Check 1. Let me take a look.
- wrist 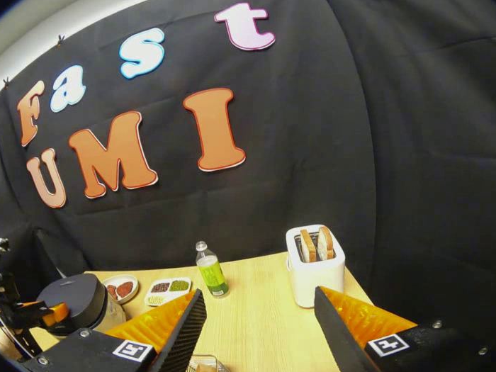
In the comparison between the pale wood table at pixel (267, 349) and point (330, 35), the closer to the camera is the pale wood table at pixel (267, 349).
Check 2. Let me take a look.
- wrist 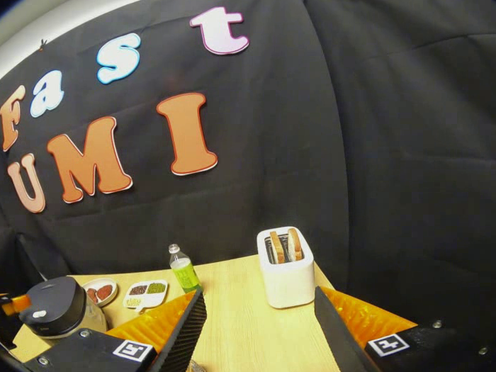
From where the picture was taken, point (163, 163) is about 74.6 cm away.
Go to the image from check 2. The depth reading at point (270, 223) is 82.7 cm.
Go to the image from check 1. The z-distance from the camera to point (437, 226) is 50.9 cm.
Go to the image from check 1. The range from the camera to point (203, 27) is 62.9 cm.
